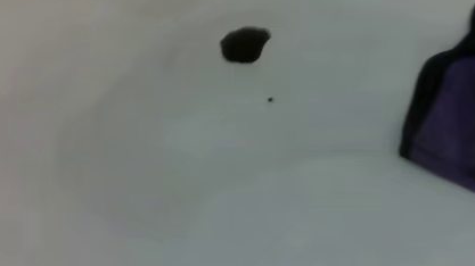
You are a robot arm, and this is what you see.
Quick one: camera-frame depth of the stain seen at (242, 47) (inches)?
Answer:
22.4 in from the camera.
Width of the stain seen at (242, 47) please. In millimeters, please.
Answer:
The stain seen at (242, 47): about 36 mm.
